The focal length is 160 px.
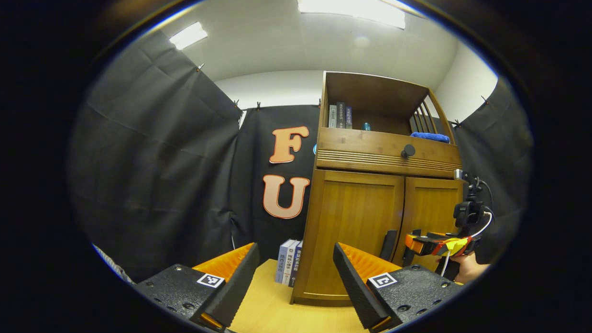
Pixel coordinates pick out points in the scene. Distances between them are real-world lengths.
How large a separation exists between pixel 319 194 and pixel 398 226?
269 millimetres

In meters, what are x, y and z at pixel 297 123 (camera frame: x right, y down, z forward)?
(0.008, -0.355, 1.066)

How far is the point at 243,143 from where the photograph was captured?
1.081 metres

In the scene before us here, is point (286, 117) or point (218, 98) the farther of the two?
point (286, 117)

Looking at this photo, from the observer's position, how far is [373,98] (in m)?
0.738

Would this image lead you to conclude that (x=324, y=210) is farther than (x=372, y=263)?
Yes

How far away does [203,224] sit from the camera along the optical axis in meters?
0.719

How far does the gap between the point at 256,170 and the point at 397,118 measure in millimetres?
1059

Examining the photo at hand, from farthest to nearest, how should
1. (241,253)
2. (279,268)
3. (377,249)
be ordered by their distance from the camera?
(279,268) → (377,249) → (241,253)

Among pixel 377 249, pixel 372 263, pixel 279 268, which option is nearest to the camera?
pixel 372 263

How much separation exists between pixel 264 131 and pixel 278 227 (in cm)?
78.5

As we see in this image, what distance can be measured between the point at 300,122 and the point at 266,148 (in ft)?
1.064

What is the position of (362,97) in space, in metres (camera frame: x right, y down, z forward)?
(0.389, -0.462, 0.760)

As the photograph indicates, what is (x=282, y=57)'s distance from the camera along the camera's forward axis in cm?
174.5

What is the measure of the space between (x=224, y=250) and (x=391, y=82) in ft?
4.977

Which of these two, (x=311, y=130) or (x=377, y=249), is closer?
(x=377, y=249)

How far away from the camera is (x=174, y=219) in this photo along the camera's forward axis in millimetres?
520

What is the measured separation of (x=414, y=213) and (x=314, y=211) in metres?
0.309

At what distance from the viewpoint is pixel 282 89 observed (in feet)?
6.124

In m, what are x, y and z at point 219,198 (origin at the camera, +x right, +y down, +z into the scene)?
(-0.490, 0.228, 0.870)

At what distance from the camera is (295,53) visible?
163.7 cm

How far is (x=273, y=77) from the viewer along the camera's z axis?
78.97 inches

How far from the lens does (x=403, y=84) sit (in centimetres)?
55.4
